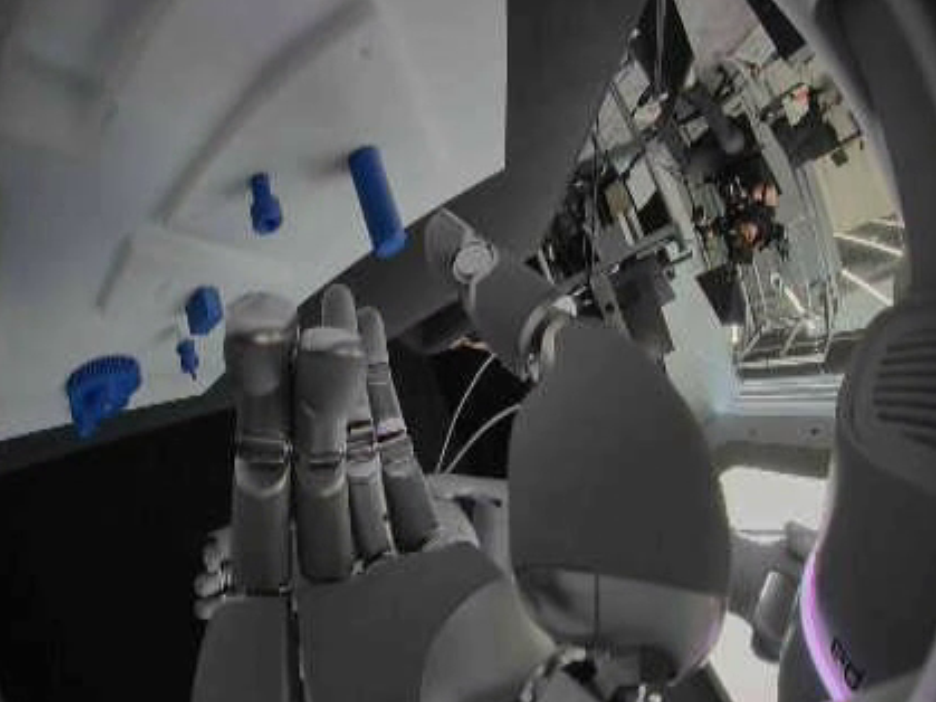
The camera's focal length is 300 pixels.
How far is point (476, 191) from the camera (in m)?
0.240
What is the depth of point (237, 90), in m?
0.067
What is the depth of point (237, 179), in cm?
9.7
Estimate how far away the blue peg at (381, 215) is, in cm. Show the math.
Real span ≈ 4.5 cm
Edge pixels: (361, 147), (393, 254)
Span in pixels = √((393 - 361)² + (254 - 147)²) = 112 px
Depth = focal length · real span / span in pixels = 300 · 4.5 / 112 = 12.1 cm
